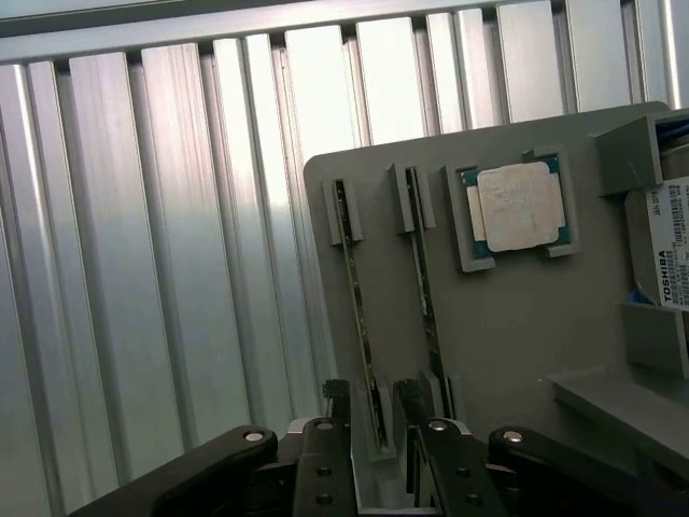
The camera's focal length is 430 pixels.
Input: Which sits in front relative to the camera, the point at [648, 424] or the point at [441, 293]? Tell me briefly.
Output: The point at [648, 424] is in front.
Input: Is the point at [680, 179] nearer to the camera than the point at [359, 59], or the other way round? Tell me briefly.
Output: The point at [680, 179] is the nearer one.
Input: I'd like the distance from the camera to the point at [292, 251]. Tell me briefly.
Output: I'd say 238 mm.
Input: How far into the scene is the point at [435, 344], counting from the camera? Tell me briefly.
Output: Depth: 219 mm.
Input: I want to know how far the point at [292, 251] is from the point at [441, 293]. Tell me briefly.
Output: roughly 86 mm
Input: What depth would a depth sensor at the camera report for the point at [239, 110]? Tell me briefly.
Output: Estimated at 236 mm.
